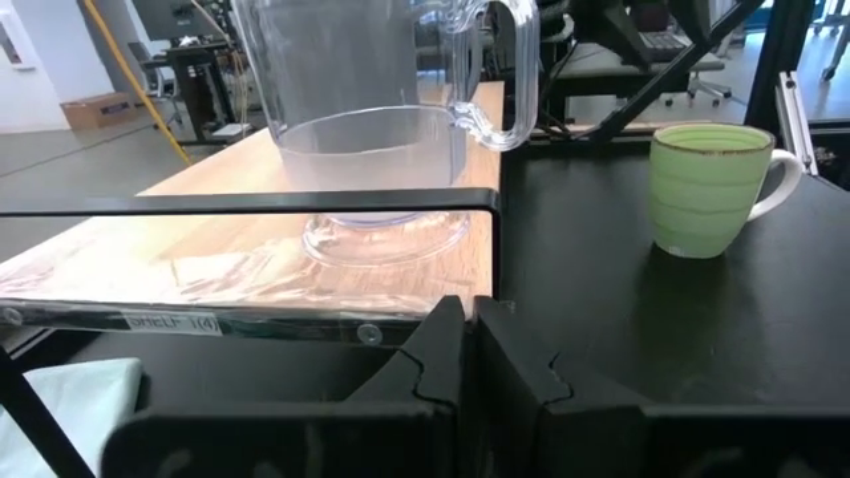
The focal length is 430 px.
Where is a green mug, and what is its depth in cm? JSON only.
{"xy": [712, 159], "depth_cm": 32.9}
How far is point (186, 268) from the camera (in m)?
0.150
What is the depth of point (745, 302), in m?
0.329
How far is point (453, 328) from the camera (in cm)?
8.4
